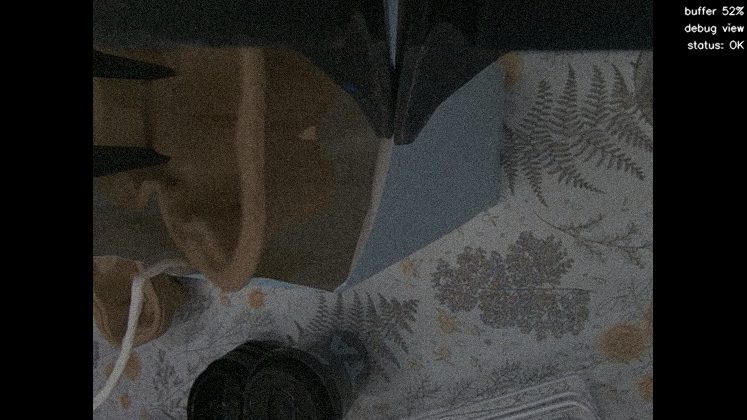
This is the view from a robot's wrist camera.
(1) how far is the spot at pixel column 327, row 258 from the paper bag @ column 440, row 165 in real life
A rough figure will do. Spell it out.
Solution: Eighty-nine millimetres.
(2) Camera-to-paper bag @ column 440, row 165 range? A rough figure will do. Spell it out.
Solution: Two hundred forty-three millimetres.
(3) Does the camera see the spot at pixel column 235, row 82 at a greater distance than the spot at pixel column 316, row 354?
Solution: No.
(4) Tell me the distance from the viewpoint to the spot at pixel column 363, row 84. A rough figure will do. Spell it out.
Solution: Ninety-five millimetres.
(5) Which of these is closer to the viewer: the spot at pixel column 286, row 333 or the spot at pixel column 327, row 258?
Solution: The spot at pixel column 327, row 258.
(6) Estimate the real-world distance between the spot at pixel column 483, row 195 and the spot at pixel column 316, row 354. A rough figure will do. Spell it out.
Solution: One hundred eighty-seven millimetres.
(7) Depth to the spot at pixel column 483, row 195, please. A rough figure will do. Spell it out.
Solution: Three hundred thirty-seven millimetres.
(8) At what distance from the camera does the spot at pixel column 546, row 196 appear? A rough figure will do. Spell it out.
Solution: Three hundred seventy-one millimetres.
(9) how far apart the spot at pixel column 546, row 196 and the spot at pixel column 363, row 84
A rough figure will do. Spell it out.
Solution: Three hundred ten millimetres.
